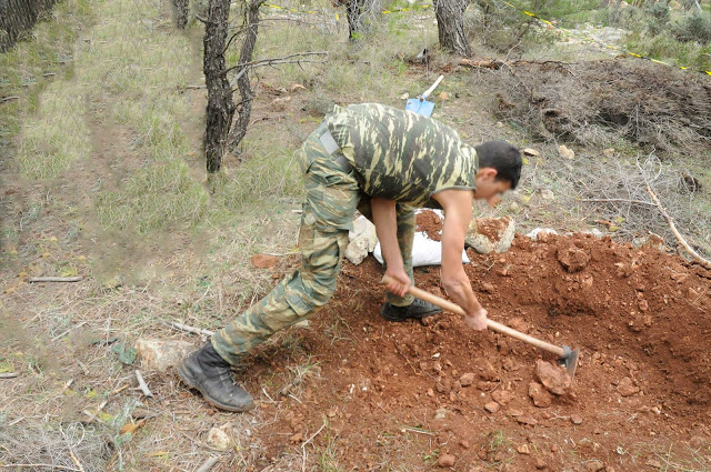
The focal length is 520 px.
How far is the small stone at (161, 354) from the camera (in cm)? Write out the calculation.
Edges: (134, 345), (194, 348)
Actual span ~ 31.1 cm
Span in pixels = sqrt((194 - 134)**2 + (348 - 345)**2) = 60 px
Distance from the camera = focal length * actual span / span in pixels = 520 * 31.1 / 60 = 269.5 cm
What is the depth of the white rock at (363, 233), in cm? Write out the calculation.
Edges: (353, 227), (377, 240)
Actual span ~ 18.6 cm
Span in pixels = sqrt((377 - 353)**2 + (240 - 227)**2) = 27 px
Distance from the camera = focal length * actual span / span in pixels = 520 * 18.6 / 27 = 358.2 cm
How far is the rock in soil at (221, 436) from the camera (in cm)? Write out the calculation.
Edges: (223, 424), (223, 450)
Actual span ~ 11.9 cm
Span in pixels = 450 - 424 = 26 px
Distance from the camera = focal length * actual span / span in pixels = 520 * 11.9 / 26 = 238.0 cm
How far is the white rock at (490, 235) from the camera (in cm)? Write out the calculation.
Edges: (465, 236), (514, 236)
Actual span ~ 34.1 cm
Span in pixels = 514 - 465 = 49 px
Distance from the camera = focal length * actual span / span in pixels = 520 * 34.1 / 49 = 361.9 cm
